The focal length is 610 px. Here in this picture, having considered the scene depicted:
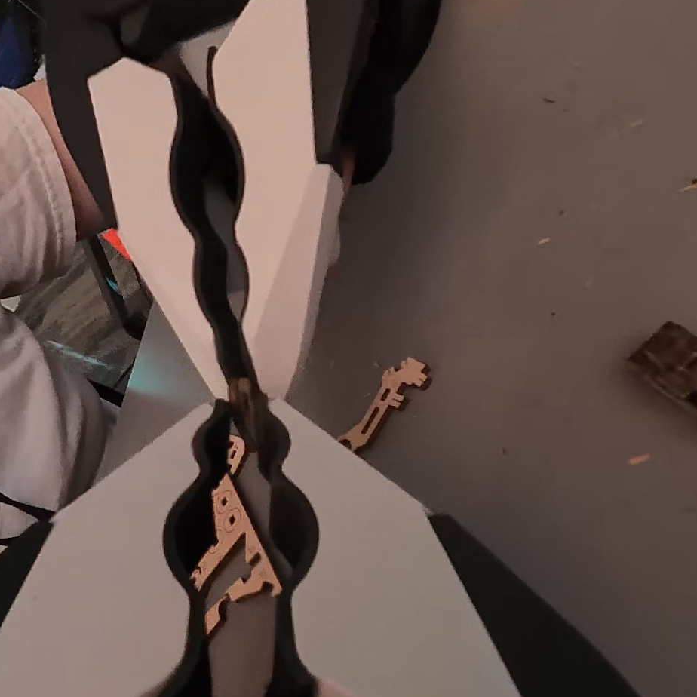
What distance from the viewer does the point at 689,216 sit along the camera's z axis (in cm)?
17.8

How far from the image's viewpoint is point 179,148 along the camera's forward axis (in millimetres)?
162

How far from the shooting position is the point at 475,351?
0.660 feet

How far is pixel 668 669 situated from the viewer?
12.4 centimetres

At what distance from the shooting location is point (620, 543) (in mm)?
143

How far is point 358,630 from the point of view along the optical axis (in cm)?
7.2

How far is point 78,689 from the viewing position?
5.9cm

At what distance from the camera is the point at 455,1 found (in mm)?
320
